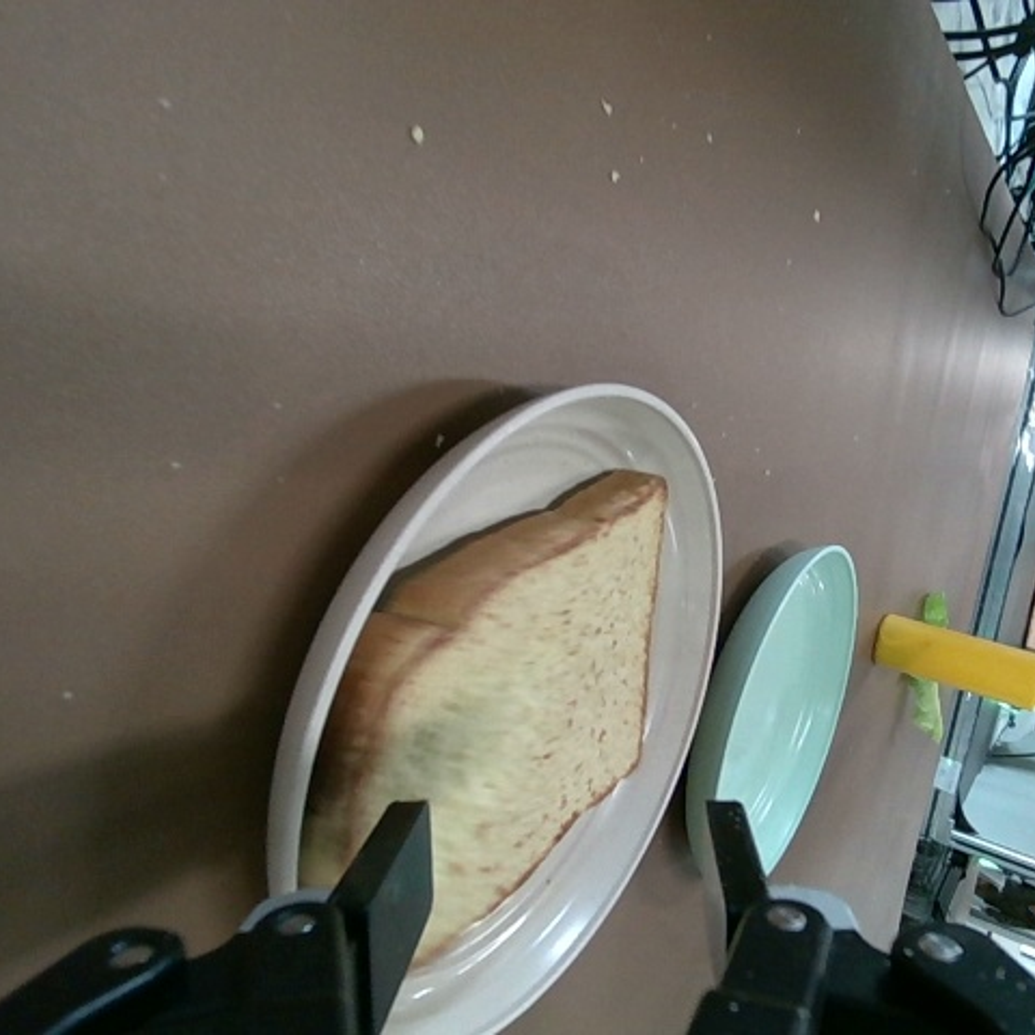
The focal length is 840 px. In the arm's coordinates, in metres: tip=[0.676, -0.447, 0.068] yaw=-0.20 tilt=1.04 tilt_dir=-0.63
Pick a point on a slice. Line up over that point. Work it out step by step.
Slice: at (490, 701)
Spot straight below the gripper: (398, 758)
Error right in the picture ≈ 0.032 m
Error up in the picture ≈ -0.007 m, after correcting for the viewing angle (in raw pixels, the point is above the landing spot)
Picture right, in the arm's axes = (cos(yaw), sin(yaw)) = (cos(-0.20), sin(-0.20)) = (0.980, -0.199)
Picture up, in the arm's axes = (-sin(yaw), cos(yaw)) = (0.199, 0.980)
Move = error right × picture right + error up × picture up = 0.032 × (0.980, -0.199) + (-0.007) × (0.199, 0.980) = (0.030, -0.013) m
New position = tip + move = (0.676, -0.447) + (0.030, -0.013) = (0.706, -0.460) m
Length of the move = √(0.030² + (-0.013)²) = 0.033 m
Already lined up (within 0.02 m)? 0.033 ≥ 0.02, so no
